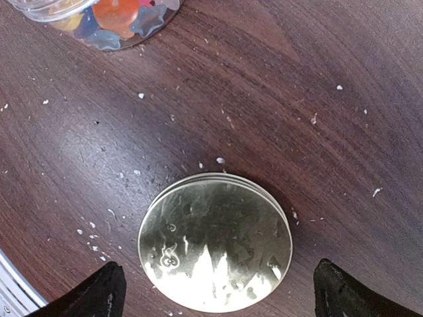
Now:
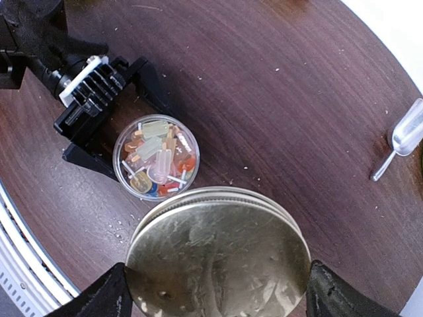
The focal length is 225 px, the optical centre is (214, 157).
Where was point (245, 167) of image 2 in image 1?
[338, 86]
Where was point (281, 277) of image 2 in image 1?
moved
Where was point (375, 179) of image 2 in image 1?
out of view
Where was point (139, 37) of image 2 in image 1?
out of view
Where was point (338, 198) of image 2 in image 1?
out of view
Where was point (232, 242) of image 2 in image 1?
moved
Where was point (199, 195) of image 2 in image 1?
moved
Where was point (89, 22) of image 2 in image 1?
out of view
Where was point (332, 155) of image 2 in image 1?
out of view
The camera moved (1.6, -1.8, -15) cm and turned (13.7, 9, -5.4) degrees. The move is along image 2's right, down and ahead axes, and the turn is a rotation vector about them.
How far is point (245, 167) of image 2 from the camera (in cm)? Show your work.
Match in image 1: (338, 86)
Lens distortion: too large to triangulate
Depth ≈ 27.3 cm
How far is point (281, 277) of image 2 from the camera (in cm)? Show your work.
Match in image 1: it moved, so can't triangulate
Depth ≈ 8.2 cm
